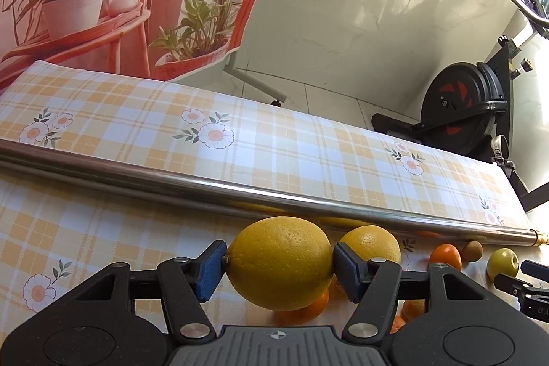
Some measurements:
> Assuming the axes x right, y down, z forward, what is the location of the large yellow citrus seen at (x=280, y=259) in centimetres relative to the camera?
(0.1, 3.7, 12.8)
> What are the camera-frame x, y, z coordinates of the green apple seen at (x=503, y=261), in centimetres? The axes are x right, y down, z forward.
(27.7, 10.1, 25.9)
